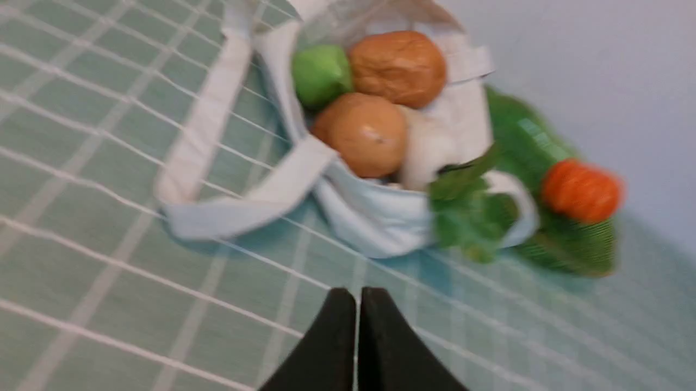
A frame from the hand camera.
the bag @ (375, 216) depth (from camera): 31.3cm
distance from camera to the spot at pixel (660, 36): 55.0cm
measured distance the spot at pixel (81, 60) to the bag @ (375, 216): 20.7cm
